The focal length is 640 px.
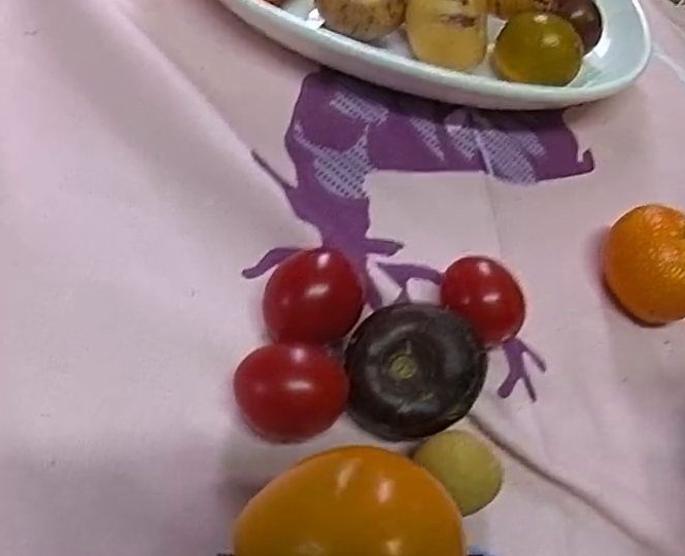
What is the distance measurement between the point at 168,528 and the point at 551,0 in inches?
11.01

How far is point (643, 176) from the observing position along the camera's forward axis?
286mm

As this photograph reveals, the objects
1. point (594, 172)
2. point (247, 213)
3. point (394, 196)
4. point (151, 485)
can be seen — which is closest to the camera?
point (151, 485)

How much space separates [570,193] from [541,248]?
0.04 m

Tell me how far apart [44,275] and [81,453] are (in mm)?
63

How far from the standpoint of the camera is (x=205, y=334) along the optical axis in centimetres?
19.7

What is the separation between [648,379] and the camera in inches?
8.88

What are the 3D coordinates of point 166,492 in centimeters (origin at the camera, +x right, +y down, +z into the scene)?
(-5.1, 6.0, 16.9)

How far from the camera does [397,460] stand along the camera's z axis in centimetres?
10.9

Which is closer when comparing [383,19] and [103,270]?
[103,270]

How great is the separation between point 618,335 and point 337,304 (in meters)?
0.12

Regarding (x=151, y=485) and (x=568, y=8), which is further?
(x=568, y=8)

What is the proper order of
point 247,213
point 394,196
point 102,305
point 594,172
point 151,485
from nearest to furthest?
point 151,485
point 102,305
point 247,213
point 394,196
point 594,172

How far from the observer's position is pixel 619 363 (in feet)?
0.74

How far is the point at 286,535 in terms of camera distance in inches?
3.93

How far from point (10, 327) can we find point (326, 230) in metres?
0.11

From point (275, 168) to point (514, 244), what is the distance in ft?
0.31

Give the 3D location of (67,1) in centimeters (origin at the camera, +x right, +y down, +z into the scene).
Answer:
(-12.8, -13.8, 26.3)

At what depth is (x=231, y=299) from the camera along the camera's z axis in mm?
206

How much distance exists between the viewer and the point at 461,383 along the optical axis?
0.591 feet

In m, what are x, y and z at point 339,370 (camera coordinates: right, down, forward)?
(-0.001, 0.026, 0.179)

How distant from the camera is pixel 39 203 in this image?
0.687 feet
